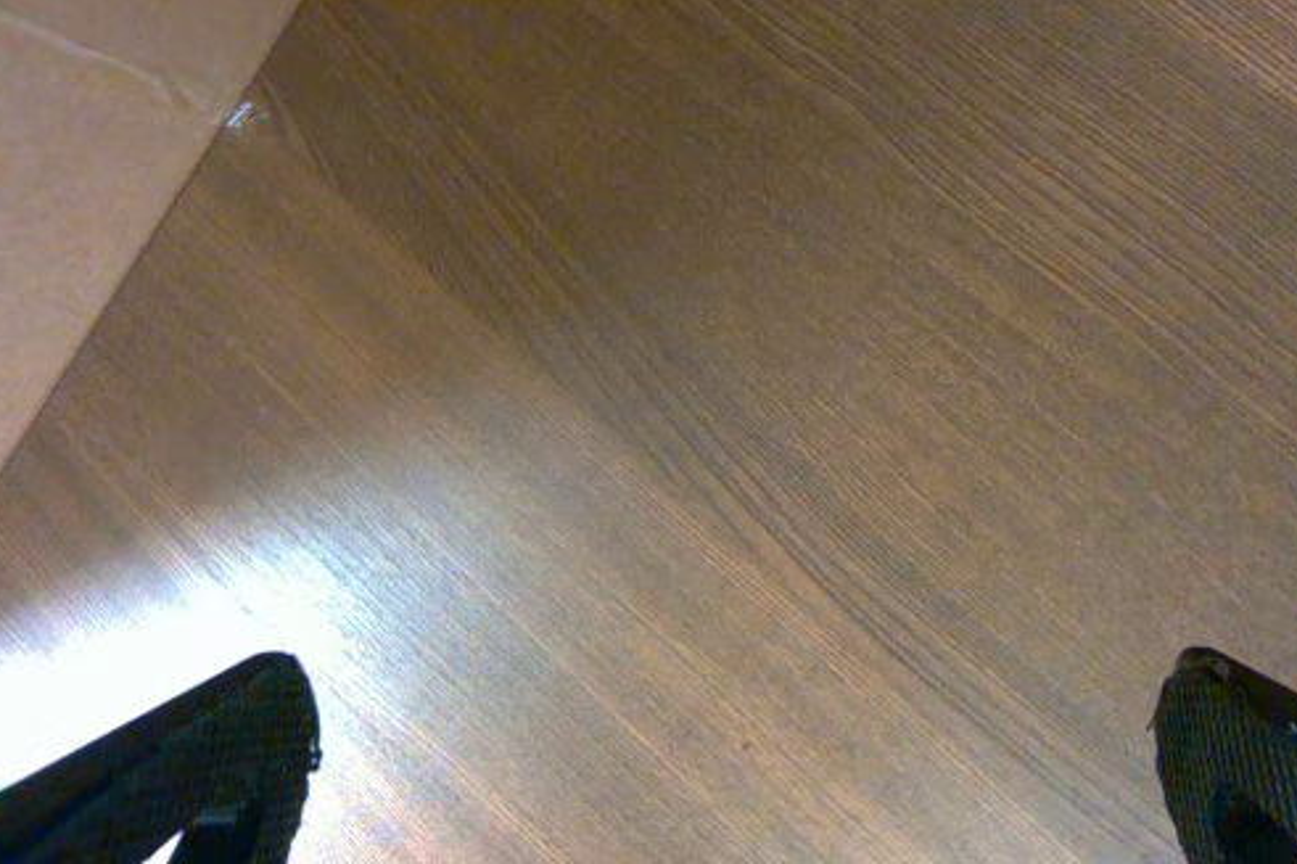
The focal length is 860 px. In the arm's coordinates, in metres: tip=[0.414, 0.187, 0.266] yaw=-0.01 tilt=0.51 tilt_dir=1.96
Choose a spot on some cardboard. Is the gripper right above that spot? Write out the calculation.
Cardboard: at (88, 19)
Spot straight below the gripper: (884, 479)
Gap right in the picture ≈ -0.331 m
Gap up in the picture ≈ 0.192 m
Picture right, in the arm's axes = (cos(yaw), sin(yaw)) = (cos(-0.01), sin(-0.01)) = (1.000, -0.010)
Picture up, in the arm's axes = (-sin(yaw), cos(yaw)) = (0.010, 1.000)
Move = gap right × picture right + gap up × picture up = -0.331 × (1.000, -0.010) + 0.192 × (0.010, 1.000) = (-0.329, 0.195) m
Goal = tip + move = (0.414, 0.187) + (-0.329, 0.195) = (0.085, 0.382) m
Length of the move = √((-0.329)² + 0.195²) = 0.382 m
Lined up (within 0.02 m)? 0.382 ≥ 0.02, so no
